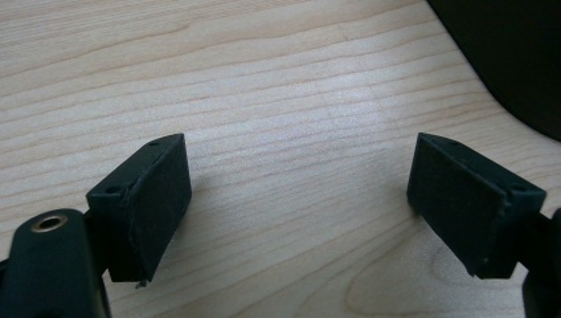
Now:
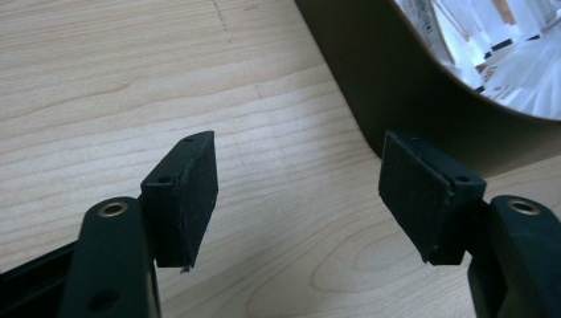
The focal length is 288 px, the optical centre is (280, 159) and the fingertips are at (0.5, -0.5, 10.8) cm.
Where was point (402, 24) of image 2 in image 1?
out of view
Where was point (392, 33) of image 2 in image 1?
out of view
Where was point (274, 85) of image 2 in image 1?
[362, 26]
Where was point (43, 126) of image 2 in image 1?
[94, 69]
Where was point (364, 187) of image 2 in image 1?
[492, 150]
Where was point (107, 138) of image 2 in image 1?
[165, 83]
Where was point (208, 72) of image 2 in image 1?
[280, 11]
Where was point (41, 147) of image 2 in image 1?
[92, 92]
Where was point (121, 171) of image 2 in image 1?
[181, 120]
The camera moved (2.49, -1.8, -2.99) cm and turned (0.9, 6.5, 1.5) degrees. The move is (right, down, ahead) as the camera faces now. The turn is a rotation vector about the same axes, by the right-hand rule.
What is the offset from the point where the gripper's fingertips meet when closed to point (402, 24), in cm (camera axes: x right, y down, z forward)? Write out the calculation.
In image 1: out of view, so can't triangulate
Depth by eye ≈ 11.0 cm
Right of the camera = (x - centre x) × depth / focal length = (402 - 280) × 11.0 / 288 = 4.7 cm
Down from the camera = (y - centre y) × depth / focal length = (24 - 159) × 11.0 / 288 = -5.2 cm
Offset = (right, down, depth) - fingertips = (4.7, -5.2, 11.0) - (0.5, -0.5, 10.8) = (4.2, -4.7, 0.2) cm
If I closed now, would that point be between the fingertips? no
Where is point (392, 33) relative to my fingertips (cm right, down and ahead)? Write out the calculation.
In image 1: out of view, so can't triangulate
Depth by eye ≈ 11.7 cm
Right of the camera = (x - centre x) × depth / focal length = (392 - 280) × 11.7 / 288 = 4.5 cm
Down from the camera = (y - centre y) × depth / focal length = (33 - 159) × 11.7 / 288 = -5.1 cm
Offset = (right, down, depth) - fingertips = (4.5, -5.1, 11.7) - (0.5, -0.5, 10.8) = (4.0, -4.6, 0.9) cm
If I closed now, would that point be between the fingertips? no
